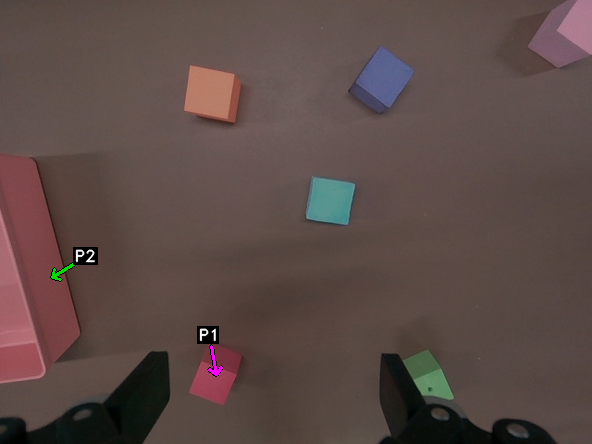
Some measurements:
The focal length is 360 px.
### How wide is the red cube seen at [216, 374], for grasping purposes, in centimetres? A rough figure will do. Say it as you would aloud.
six centimetres

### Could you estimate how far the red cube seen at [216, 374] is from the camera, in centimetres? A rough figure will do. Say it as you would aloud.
fifty-six centimetres

